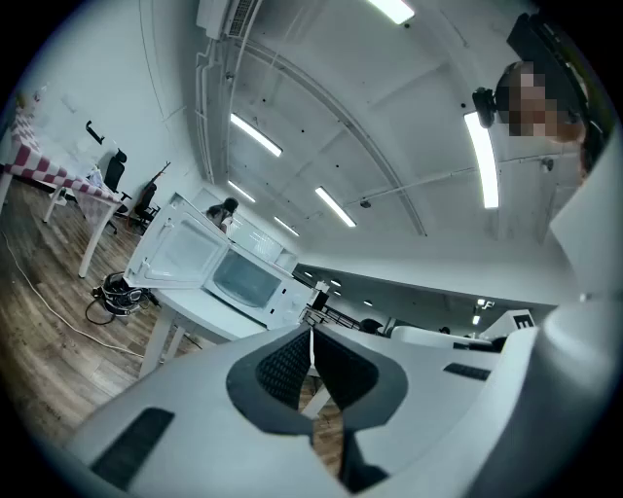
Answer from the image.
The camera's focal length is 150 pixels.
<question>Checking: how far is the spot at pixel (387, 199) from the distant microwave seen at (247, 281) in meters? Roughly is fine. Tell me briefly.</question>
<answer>3.1m</answer>
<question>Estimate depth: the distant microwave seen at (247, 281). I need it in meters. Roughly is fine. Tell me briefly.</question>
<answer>About 0.8m from the camera.</answer>
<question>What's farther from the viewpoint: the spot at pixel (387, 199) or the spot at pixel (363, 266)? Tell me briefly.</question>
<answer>Looks like the spot at pixel (363, 266).</answer>
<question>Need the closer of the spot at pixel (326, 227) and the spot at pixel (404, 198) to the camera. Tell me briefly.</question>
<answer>The spot at pixel (404, 198) is in front.</answer>
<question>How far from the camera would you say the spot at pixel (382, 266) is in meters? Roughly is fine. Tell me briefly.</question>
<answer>Its depth is about 3.4m.</answer>
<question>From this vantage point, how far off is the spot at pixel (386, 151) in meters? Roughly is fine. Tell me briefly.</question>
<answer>It's about 2.1m away.</answer>
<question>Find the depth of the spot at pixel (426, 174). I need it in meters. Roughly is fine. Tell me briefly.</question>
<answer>Roughly 2.0m from the viewpoint.</answer>
